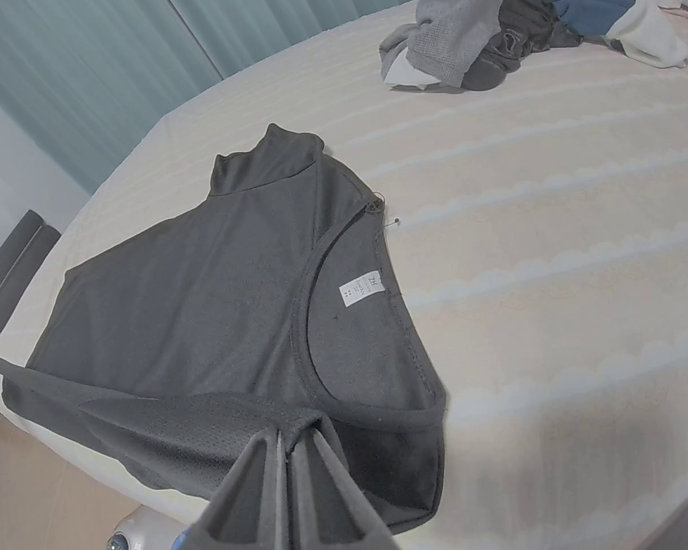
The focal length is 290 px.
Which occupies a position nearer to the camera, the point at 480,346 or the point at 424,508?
the point at 424,508

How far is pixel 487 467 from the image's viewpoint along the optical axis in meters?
0.133

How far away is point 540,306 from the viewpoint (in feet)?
0.570

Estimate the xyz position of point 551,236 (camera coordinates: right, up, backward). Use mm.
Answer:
(151, 27, -198)

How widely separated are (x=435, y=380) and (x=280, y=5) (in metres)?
1.598

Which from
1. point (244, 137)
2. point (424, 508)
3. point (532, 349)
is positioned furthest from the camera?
point (244, 137)

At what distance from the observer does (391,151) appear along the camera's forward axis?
0.317 m

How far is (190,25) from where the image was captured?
1052 mm

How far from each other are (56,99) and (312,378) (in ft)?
7.995

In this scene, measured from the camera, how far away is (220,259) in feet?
0.969

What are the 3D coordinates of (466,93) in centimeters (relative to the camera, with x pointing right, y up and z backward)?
(16.7, 22.9, -34.4)

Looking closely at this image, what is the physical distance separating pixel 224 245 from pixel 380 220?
17.2 cm

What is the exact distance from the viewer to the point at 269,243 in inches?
11.11

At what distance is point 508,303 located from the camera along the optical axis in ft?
0.599

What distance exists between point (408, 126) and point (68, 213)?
2638 mm

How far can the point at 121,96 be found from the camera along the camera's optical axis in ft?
4.207

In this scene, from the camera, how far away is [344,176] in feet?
0.996

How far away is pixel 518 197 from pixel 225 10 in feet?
5.160

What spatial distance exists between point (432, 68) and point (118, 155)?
7.219 feet

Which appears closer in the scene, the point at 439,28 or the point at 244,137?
the point at 439,28

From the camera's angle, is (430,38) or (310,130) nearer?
(430,38)

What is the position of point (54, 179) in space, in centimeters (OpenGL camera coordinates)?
(-222.2, 78.6, -155.1)

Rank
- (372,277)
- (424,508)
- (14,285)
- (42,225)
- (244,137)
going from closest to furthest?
(424,508) → (372,277) → (244,137) → (14,285) → (42,225)
